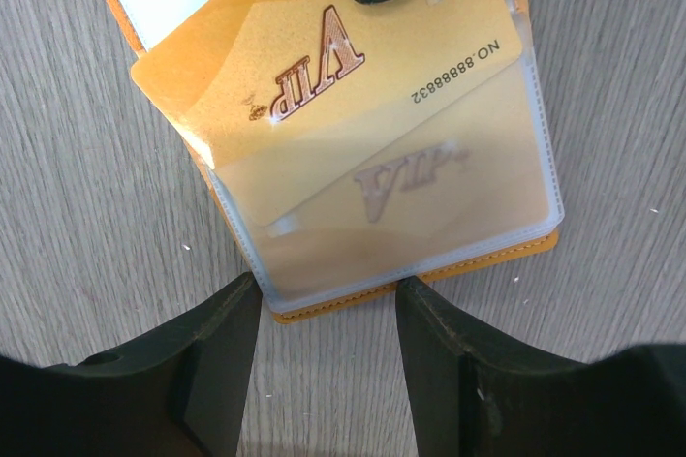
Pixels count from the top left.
end effector to the gold card at pixel 295,78 axial: 0.013m.
the gold card at pixel 295,78 sideways correction: 0.007m to the left.
